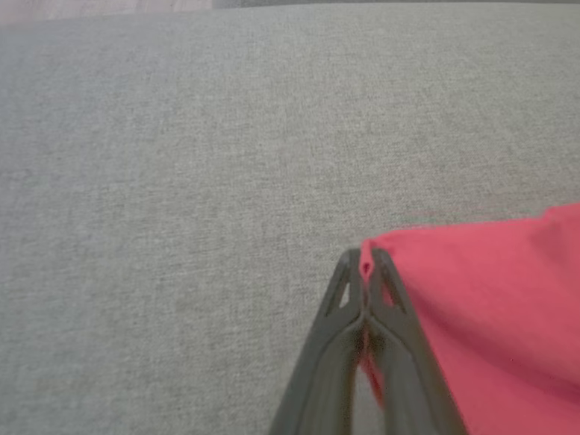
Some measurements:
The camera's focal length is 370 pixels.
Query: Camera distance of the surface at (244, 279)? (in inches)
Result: approximately 5.5 inches
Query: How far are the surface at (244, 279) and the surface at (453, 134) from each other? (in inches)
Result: approximately 4.7 inches
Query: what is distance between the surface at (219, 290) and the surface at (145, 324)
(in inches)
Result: approximately 1.0 inches
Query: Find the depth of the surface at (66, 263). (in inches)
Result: approximately 6.1 inches
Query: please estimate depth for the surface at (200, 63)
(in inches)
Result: approximately 8.8 inches
